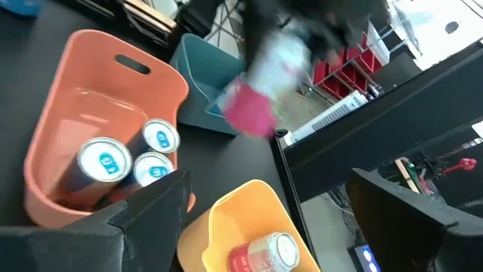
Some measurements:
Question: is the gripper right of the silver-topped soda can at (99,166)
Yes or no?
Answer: Yes.

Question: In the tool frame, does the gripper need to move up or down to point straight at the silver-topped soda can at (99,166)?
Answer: Down.

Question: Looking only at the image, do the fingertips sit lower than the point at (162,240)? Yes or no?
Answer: No.

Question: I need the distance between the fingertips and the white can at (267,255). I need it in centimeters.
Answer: ~33.4 centimetres.

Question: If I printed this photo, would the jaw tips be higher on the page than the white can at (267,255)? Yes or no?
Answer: Yes.

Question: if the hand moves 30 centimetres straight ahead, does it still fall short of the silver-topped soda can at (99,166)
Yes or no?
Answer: No.

